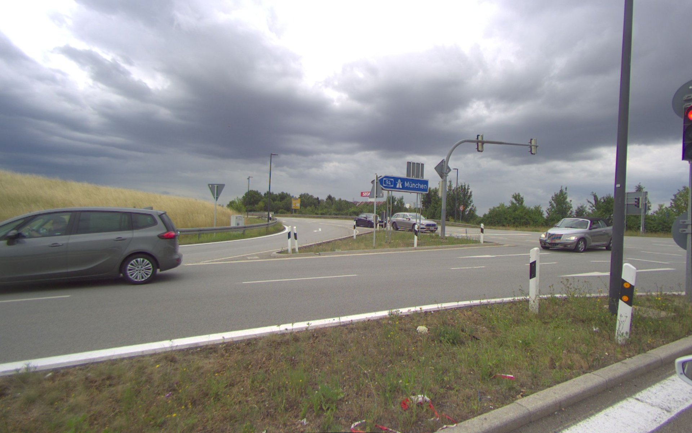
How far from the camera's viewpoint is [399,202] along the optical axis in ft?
220

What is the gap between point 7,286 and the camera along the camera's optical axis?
6.60m

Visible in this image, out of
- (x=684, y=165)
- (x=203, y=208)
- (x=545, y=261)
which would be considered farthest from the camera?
(x=203, y=208)

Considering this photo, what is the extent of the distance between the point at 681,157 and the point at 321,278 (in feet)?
23.5

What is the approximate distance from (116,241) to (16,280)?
5.63 feet

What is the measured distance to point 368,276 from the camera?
8557 mm

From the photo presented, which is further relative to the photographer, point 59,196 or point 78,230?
point 59,196

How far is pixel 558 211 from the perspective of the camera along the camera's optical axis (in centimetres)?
4355

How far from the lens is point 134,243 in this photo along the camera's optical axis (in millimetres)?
7566

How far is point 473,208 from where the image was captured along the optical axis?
50397 mm

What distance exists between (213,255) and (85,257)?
525 cm

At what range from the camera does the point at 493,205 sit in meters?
45.6

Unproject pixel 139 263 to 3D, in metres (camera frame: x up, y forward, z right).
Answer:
(-0.93, 7.69, -4.54)

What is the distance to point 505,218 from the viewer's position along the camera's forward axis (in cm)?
4442

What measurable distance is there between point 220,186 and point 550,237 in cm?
1818

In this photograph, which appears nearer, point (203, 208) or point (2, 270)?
point (2, 270)

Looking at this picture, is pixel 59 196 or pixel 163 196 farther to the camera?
pixel 163 196

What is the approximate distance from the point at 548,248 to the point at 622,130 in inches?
456

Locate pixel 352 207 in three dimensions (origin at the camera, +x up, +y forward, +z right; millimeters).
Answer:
(2490, 77154, 883)

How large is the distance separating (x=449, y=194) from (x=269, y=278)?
46.2m

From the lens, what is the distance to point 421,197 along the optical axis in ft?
190

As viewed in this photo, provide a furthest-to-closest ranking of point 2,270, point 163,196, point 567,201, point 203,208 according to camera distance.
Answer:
1. point 567,201
2. point 163,196
3. point 203,208
4. point 2,270

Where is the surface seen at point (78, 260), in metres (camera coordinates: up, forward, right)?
(-0.79, 7.09, -5.41)
